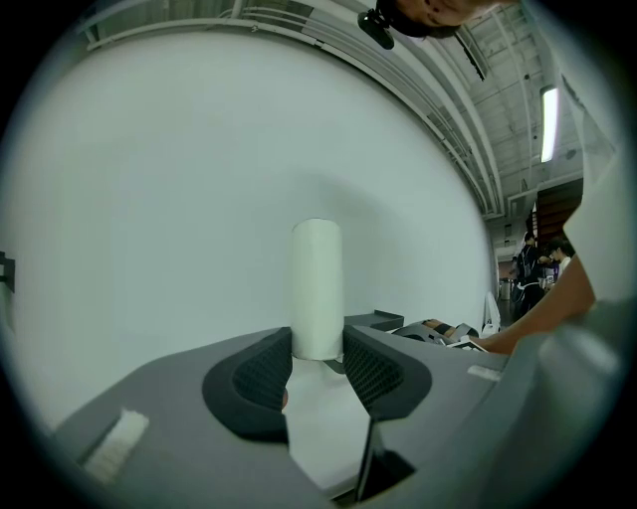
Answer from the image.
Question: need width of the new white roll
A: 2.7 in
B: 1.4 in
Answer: B

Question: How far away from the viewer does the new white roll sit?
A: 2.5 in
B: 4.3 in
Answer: B

